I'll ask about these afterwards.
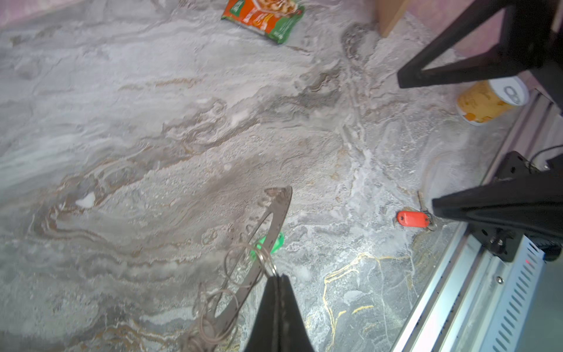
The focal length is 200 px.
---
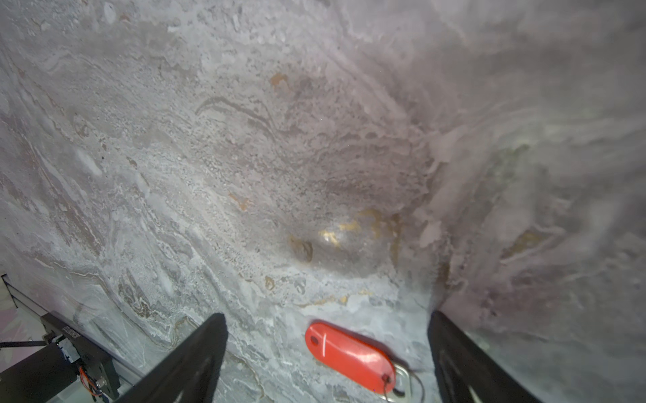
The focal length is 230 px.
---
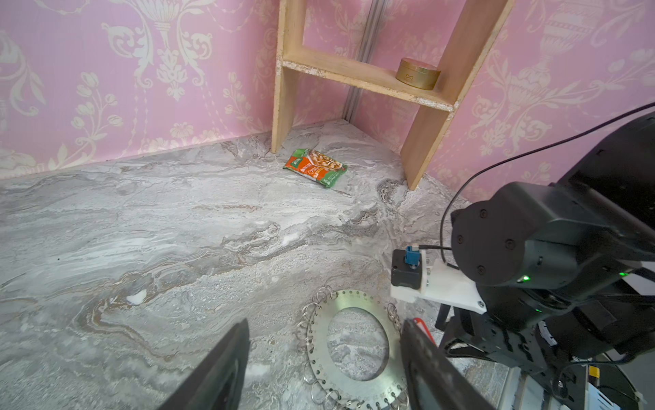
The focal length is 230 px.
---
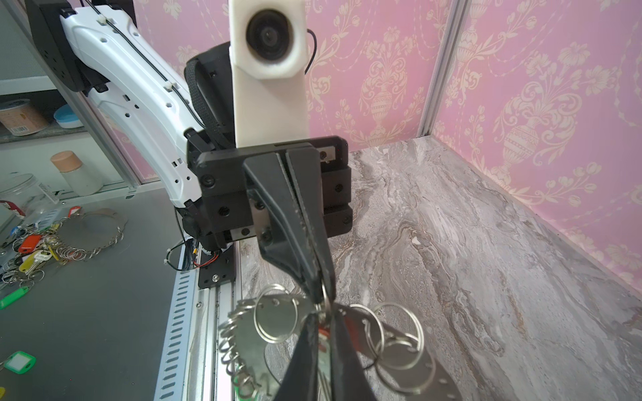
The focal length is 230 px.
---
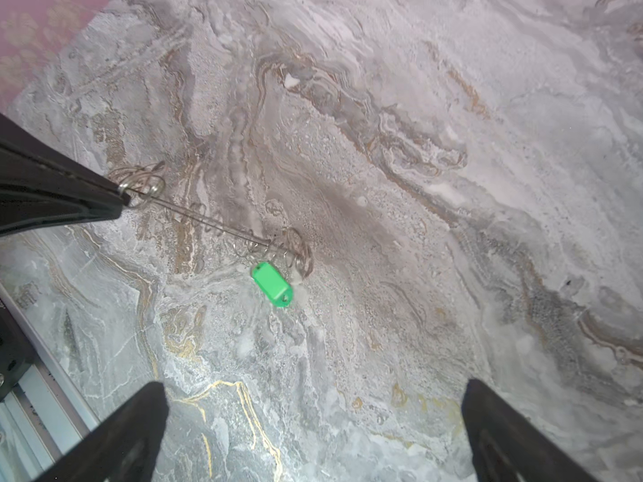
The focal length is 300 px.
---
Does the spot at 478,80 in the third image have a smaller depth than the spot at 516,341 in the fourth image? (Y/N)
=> N.
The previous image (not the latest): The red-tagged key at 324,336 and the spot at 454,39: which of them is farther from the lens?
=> The spot at 454,39.
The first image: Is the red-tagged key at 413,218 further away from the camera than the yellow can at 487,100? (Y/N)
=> N.
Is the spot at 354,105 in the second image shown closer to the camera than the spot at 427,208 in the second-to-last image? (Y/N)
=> Y.
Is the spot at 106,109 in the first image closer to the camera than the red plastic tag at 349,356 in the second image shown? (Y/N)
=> N.
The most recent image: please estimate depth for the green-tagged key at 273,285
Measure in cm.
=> About 27.3 centimetres.
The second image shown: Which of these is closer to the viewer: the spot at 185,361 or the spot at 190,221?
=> The spot at 185,361.
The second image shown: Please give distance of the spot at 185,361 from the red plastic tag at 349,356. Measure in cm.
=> About 7.6 centimetres.
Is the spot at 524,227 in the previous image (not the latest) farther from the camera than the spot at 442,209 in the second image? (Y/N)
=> Y.
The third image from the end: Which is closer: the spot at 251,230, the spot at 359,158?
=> The spot at 251,230.
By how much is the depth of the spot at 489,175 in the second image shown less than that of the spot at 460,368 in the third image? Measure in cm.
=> 24.5 centimetres.
